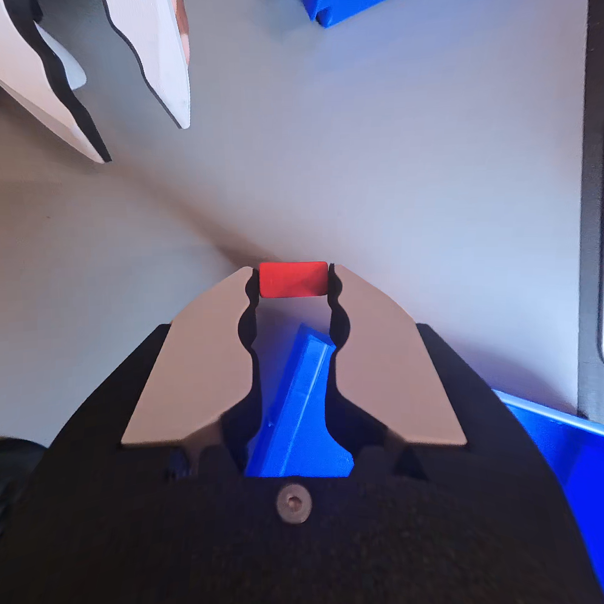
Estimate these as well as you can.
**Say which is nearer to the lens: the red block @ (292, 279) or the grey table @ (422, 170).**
the red block

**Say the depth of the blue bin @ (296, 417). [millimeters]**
around 187 millimeters

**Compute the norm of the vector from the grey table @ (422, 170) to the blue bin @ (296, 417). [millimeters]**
around 201 millimeters

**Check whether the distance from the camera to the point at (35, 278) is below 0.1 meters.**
nope

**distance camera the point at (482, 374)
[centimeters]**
around 26 centimeters

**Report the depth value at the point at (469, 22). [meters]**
around 0.22 meters

